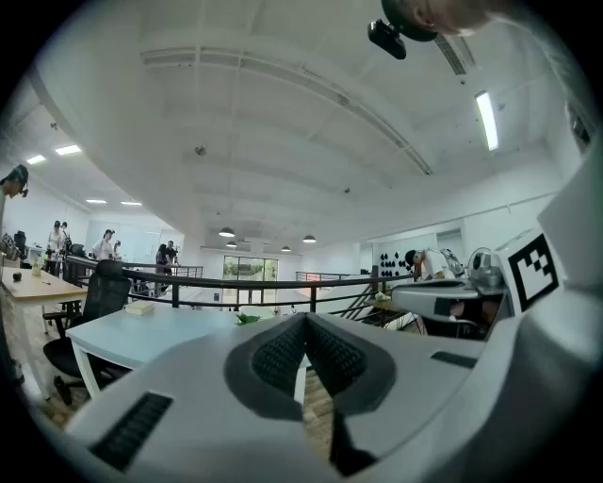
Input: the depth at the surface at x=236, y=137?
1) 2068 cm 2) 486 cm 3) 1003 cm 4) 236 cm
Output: 4
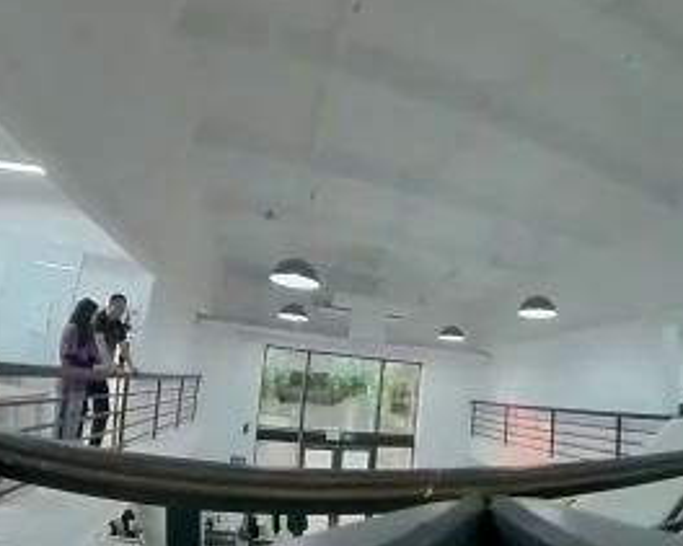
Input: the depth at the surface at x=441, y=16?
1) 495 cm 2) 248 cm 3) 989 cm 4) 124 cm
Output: 2
